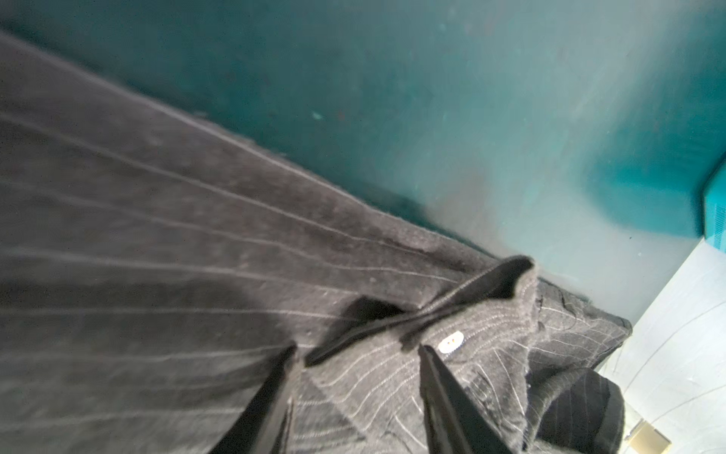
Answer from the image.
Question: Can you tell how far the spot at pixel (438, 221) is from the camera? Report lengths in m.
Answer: 0.106

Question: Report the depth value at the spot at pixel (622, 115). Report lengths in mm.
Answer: 139

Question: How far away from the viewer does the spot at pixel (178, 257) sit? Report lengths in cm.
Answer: 6.5

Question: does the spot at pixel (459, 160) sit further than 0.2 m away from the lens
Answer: no

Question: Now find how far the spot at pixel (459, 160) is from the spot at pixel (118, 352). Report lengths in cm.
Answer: 11.8

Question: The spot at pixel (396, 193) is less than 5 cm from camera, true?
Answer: no

